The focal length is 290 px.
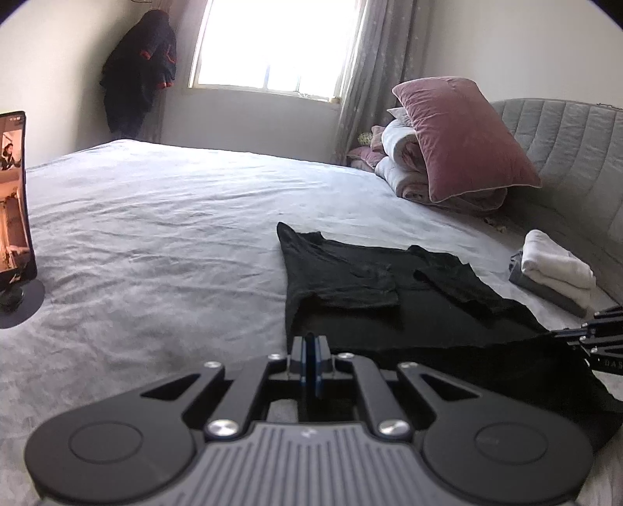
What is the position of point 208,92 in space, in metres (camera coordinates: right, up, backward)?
(-0.874, 1.584, -2.079)

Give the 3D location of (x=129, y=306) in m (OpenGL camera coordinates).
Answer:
(-0.159, -0.029, -0.222)

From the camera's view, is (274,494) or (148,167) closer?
(274,494)

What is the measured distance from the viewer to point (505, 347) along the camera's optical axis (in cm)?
21.0

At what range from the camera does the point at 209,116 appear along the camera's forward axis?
7.153 ft

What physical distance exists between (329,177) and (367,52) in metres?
1.736

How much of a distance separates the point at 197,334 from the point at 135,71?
95.65 inches

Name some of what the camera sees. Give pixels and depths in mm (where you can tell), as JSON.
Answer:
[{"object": "plush pink pillow", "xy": [463, 136], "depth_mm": 792}, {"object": "bed", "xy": [155, 233], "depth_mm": 368}, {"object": "quilted headboard", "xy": [564, 148]}]

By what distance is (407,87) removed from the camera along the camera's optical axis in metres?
1.013

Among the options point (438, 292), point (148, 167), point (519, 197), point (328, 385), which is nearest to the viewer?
point (328, 385)

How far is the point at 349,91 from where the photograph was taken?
2.052 m

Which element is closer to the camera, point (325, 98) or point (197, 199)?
point (197, 199)

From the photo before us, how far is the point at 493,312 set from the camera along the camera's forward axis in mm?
321

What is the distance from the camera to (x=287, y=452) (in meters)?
0.052

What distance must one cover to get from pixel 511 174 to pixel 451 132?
0.248 m

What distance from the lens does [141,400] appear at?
0.064 metres

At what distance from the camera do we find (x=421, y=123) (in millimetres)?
905

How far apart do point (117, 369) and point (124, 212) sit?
35.5 centimetres
